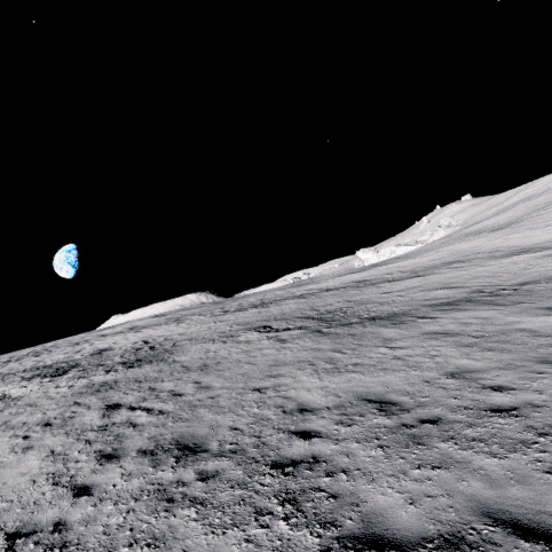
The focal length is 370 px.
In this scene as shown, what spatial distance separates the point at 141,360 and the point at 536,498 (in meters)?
17.5

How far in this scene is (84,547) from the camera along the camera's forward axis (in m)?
5.27

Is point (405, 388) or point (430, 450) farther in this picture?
point (405, 388)

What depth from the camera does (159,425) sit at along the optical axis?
9.20 metres

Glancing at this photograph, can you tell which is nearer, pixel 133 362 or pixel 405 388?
pixel 405 388

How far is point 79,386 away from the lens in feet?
51.2

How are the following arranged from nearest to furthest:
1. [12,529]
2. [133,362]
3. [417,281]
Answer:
[12,529] < [133,362] < [417,281]

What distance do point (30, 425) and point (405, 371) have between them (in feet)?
36.6

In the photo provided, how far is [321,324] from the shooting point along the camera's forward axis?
727 inches

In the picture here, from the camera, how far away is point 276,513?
17.2ft

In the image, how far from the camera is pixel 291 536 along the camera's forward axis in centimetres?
477

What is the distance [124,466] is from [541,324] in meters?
12.4

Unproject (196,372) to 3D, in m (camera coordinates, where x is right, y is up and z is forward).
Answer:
(-2.92, -3.54, 13.74)

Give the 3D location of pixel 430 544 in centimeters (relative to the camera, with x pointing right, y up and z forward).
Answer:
(170, -296, 428)

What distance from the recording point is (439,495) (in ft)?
16.4

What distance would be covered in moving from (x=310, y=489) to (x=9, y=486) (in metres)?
6.24

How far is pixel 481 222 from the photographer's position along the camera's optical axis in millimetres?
67772

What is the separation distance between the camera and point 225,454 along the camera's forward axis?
282 inches

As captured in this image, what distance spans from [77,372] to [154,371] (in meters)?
6.94

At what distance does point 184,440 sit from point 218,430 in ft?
2.36

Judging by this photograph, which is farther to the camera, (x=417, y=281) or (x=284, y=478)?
(x=417, y=281)

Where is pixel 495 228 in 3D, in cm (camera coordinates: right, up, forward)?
(3033, 659, 5041)

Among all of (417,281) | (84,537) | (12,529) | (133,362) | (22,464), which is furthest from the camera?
(417,281)
